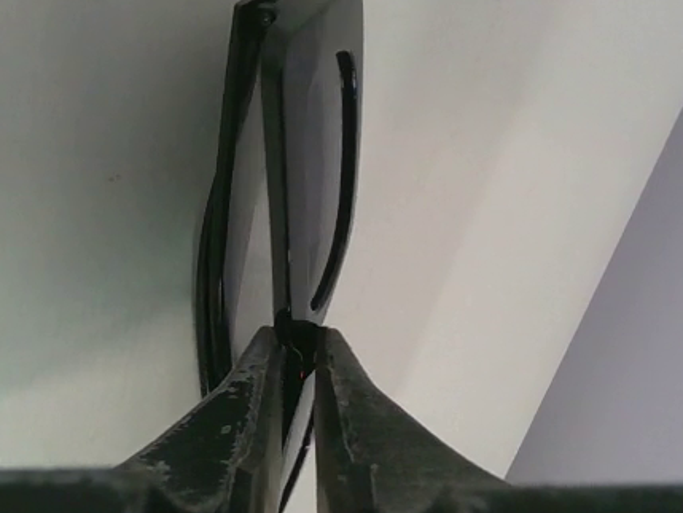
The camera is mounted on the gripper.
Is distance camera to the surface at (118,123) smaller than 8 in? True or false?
True.

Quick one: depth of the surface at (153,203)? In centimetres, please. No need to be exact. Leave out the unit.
13

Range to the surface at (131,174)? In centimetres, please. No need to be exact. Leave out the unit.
13

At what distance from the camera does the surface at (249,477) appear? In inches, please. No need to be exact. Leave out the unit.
3

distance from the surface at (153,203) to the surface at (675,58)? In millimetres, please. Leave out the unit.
302

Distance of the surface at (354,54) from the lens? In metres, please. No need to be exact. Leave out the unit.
0.15

